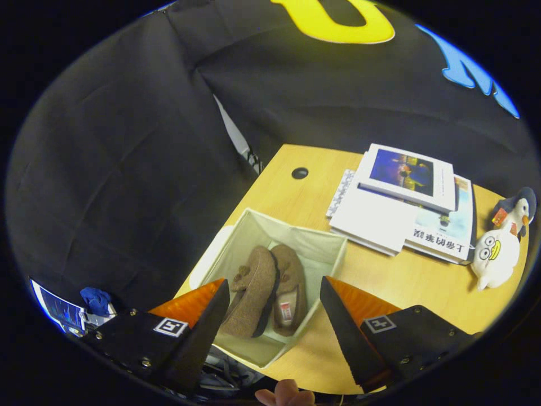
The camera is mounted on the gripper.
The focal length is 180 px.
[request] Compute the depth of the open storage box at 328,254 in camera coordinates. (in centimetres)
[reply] 32.3 cm
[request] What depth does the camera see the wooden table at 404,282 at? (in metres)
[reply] 0.291 m
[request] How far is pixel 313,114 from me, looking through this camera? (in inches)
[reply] 23.4 in
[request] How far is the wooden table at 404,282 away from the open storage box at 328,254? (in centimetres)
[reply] 20.8 cm
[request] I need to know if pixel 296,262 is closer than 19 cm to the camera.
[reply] No
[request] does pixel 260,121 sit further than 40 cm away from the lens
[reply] Yes
